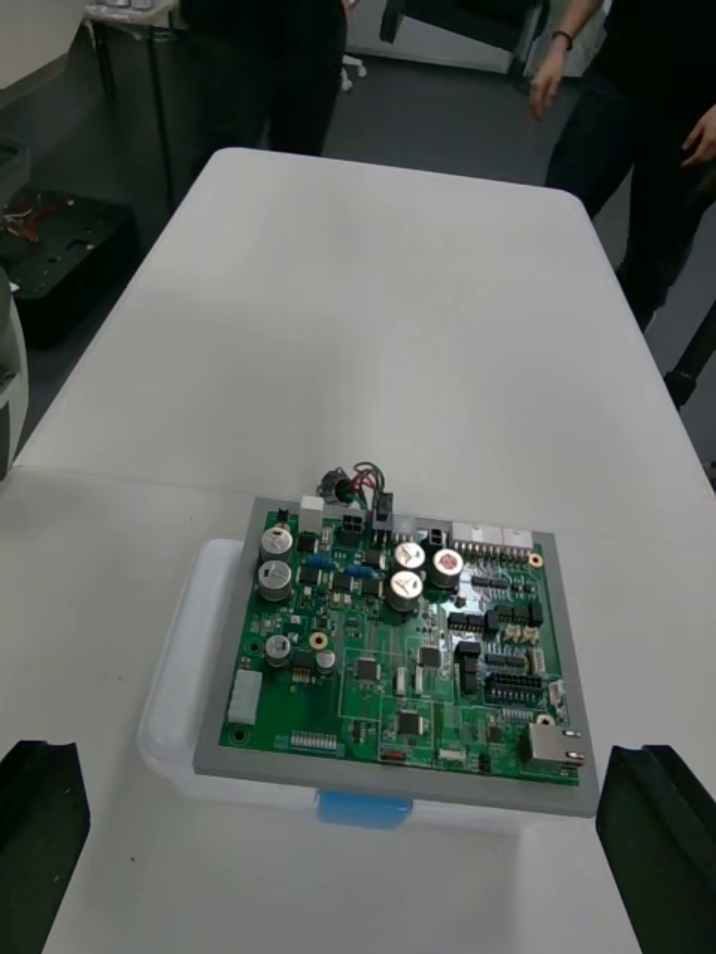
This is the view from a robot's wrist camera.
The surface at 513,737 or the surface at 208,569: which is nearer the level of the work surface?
The surface at 208,569 is lower.

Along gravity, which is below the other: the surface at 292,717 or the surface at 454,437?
It's the surface at 454,437.

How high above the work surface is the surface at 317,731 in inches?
It's 5.8 inches up.

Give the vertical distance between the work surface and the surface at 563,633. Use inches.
It's 6.0 inches up.

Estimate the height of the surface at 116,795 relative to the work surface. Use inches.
Its height is 0.0 inches.

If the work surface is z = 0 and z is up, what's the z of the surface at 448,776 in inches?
Its height is 5.8 inches.

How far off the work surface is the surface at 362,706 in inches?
It's 5.9 inches up.

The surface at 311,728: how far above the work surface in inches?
Its height is 5.9 inches.

